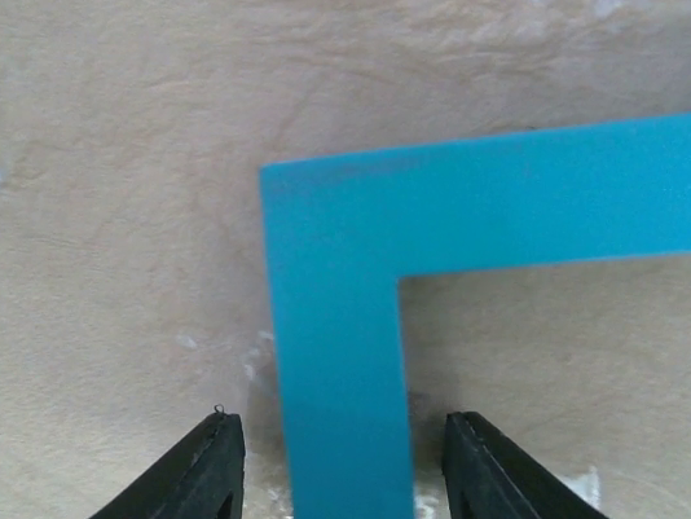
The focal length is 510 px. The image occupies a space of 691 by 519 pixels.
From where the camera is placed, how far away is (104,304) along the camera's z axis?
10.8 cm

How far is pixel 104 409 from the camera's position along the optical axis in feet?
0.359

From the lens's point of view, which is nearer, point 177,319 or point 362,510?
point 362,510

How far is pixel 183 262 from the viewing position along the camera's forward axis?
4.11 inches

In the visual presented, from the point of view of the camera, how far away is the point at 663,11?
0.088m

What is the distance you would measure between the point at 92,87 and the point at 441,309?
0.086 metres

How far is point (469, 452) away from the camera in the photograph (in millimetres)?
81

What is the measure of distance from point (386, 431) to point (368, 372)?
1.0 cm

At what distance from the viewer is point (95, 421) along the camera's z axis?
0.110 m

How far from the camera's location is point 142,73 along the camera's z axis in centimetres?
10.3

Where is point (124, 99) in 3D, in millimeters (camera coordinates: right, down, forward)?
(-46, -33, 104)

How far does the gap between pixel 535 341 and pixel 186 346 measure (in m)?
0.070

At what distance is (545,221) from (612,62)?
3.8 cm

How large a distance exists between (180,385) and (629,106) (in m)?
0.102

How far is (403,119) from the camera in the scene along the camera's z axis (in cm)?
9.6

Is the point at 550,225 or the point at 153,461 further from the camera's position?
the point at 153,461

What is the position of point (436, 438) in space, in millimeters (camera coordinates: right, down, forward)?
(18, 35, 98)

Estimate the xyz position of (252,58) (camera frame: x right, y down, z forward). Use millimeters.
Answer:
(-18, -40, 99)

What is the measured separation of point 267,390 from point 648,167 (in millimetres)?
78

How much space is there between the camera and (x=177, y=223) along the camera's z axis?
104 mm
